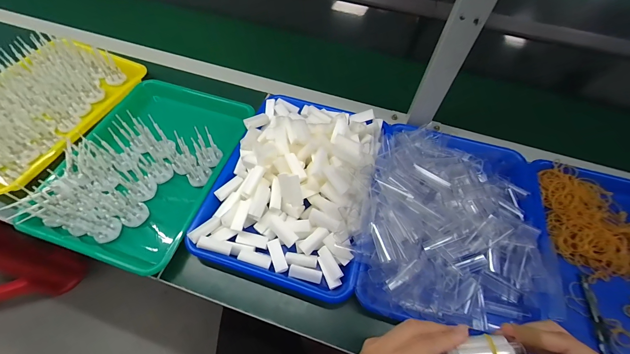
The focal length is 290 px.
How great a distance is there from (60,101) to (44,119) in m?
0.041

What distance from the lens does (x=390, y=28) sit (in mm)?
1280

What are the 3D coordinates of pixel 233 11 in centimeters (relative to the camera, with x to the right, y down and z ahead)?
(-52.7, -107.1, 186.1)

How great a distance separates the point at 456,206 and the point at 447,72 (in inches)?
8.21

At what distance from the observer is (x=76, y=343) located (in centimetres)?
96.4

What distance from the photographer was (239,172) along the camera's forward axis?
0.466m

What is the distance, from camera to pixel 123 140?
480 mm

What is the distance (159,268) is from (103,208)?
0.130 m

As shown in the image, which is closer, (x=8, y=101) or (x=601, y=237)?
(x=601, y=237)

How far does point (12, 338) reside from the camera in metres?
0.929

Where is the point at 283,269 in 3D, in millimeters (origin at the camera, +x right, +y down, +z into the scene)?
(-43, 128, 397)

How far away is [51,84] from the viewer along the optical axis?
53.6 cm

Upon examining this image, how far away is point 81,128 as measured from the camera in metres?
0.523

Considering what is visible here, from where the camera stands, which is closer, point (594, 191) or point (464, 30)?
point (464, 30)

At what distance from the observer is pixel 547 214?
0.469 metres

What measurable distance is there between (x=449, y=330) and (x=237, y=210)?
11.84 inches

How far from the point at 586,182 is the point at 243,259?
1.951 feet

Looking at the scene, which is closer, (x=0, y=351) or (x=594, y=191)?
(x=594, y=191)

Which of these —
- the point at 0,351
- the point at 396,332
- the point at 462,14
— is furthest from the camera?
the point at 0,351

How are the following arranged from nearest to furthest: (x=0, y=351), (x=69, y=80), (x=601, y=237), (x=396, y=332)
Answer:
(x=396, y=332)
(x=601, y=237)
(x=69, y=80)
(x=0, y=351)

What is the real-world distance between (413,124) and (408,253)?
26.2 cm

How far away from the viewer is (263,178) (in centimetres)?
44.7

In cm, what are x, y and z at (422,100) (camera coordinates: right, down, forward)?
(18.9, -13.5, 50.8)
